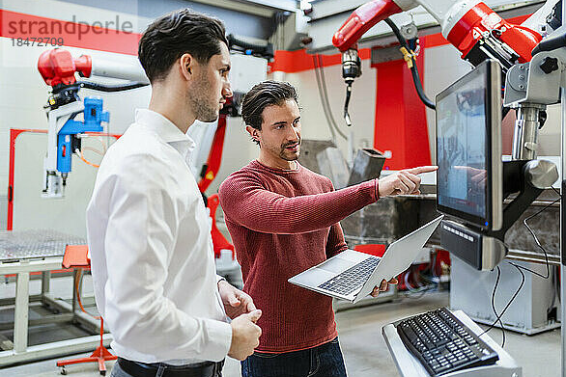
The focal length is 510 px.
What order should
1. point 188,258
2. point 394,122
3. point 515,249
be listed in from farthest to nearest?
point 394,122 → point 515,249 → point 188,258

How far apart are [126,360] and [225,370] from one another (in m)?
2.23

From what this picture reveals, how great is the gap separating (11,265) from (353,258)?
2445 millimetres

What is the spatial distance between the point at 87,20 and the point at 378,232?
3965mm

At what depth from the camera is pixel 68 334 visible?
12.6ft

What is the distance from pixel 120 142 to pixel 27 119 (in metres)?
4.76

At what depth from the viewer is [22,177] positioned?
5.13m

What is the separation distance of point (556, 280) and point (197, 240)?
4023 millimetres

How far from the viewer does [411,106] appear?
183 inches

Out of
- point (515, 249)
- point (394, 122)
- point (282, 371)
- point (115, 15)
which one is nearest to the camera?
point (282, 371)

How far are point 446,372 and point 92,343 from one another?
2953mm

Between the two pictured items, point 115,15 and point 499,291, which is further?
point 115,15

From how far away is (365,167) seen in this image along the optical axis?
111 inches

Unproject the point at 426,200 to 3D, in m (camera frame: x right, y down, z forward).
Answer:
(1.00, 0.08, 3.55)

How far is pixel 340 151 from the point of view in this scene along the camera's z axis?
395 cm

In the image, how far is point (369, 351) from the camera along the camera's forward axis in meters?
3.54

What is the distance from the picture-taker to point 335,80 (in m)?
6.16

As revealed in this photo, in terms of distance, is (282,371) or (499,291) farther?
(499,291)

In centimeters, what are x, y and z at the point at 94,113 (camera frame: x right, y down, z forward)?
(-131, -52, 353)

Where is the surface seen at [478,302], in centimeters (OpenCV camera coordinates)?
(159, 93, 415)

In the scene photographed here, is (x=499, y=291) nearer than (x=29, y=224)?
Yes

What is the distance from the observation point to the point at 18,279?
3.16m

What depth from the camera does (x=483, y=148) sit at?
98 cm
